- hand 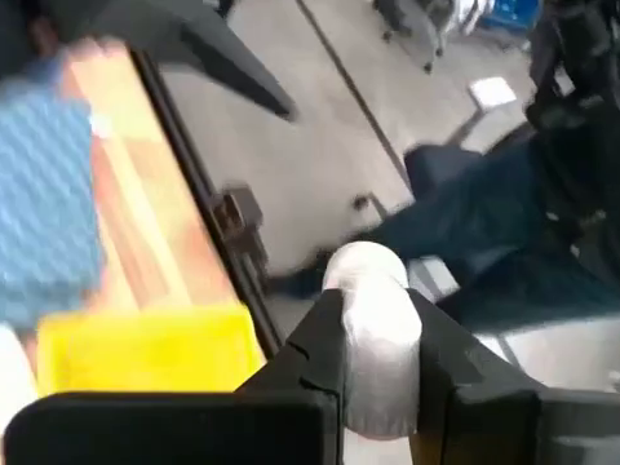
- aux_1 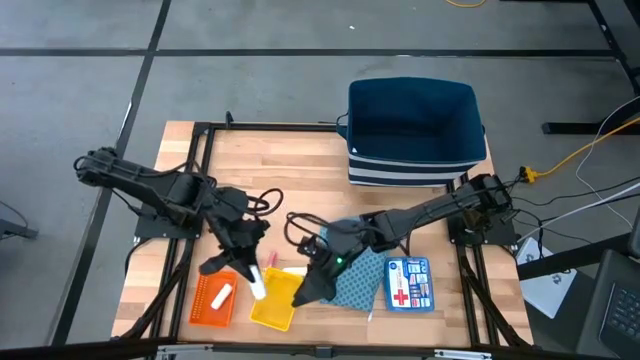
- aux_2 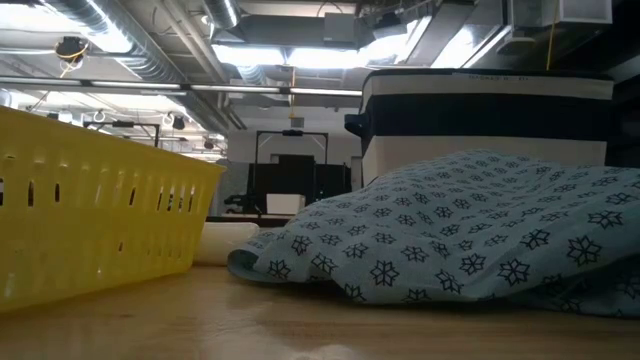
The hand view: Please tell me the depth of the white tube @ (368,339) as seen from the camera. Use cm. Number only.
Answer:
7.8
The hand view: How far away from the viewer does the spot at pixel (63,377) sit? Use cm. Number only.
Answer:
33.0
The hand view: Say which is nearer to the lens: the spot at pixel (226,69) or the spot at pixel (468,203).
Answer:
spot at pixel (226,69)
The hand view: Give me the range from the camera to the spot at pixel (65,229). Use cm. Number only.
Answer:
36.3
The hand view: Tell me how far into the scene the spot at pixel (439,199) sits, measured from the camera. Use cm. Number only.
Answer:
77.2
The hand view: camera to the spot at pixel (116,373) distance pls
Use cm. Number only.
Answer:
35.6
